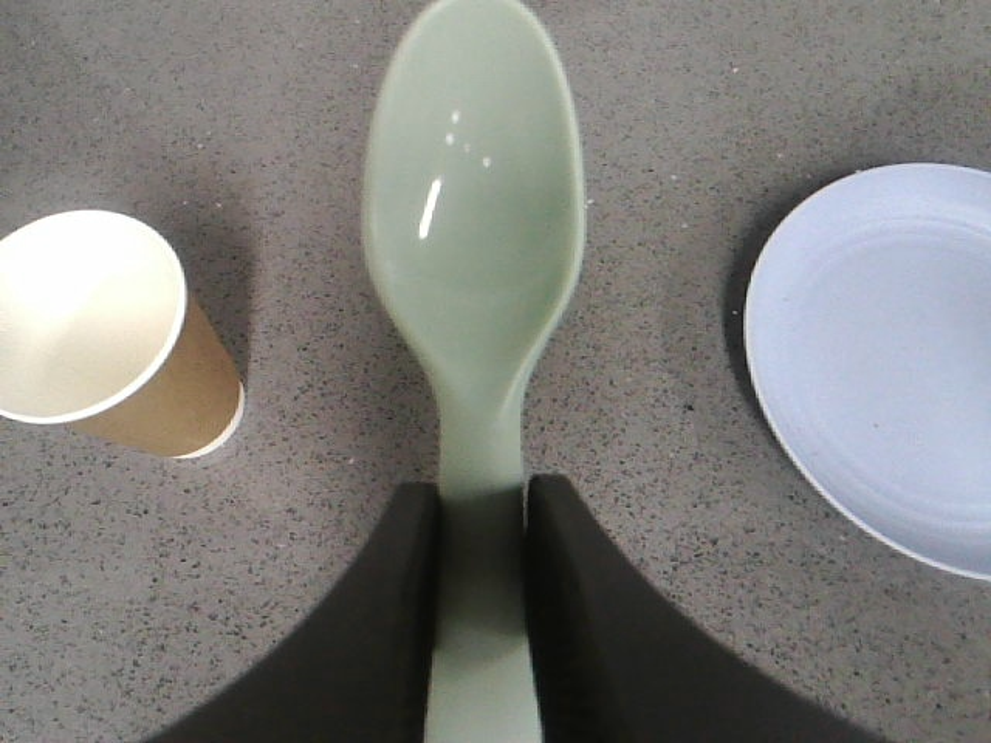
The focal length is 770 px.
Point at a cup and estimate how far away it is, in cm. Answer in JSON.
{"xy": [112, 355], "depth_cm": 38.9}
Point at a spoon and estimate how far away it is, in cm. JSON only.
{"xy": [473, 215], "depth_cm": 12.7}
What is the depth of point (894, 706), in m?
0.356
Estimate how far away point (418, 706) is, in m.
0.083
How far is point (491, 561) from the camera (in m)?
0.110
